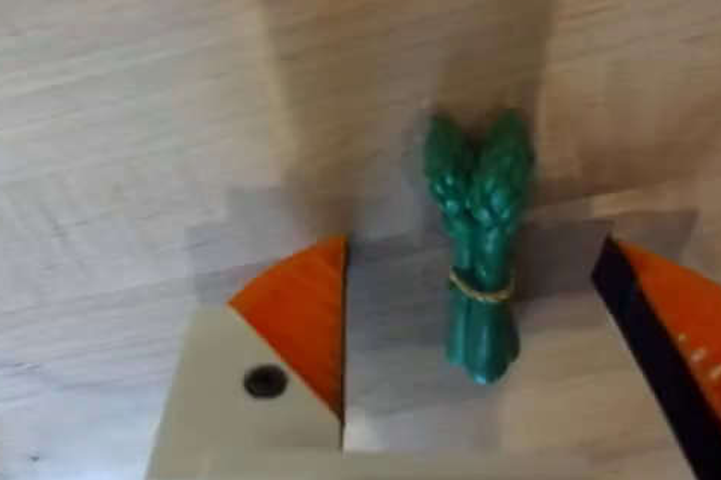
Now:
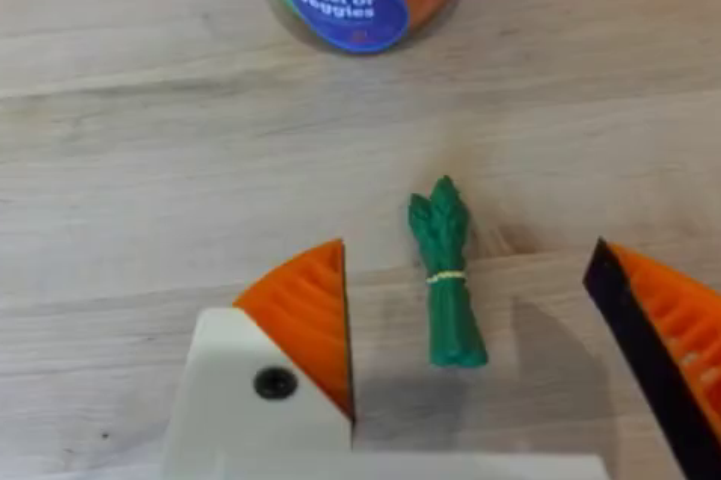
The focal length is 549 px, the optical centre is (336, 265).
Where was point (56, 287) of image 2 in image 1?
[54, 293]
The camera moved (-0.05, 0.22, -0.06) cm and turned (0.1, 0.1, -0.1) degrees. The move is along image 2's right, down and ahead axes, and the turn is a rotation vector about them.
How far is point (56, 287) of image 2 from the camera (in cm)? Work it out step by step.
Same point in image 1: (54, 293)
Lens distortion: small
With the camera's turn undone = (54, 293) rotated by (-0.1, -0.1, 0.1) degrees = (53, 293)
Disparity in y = 293 - 287 = 6 px, too small to triangulate
Depth ≈ 18.5 cm
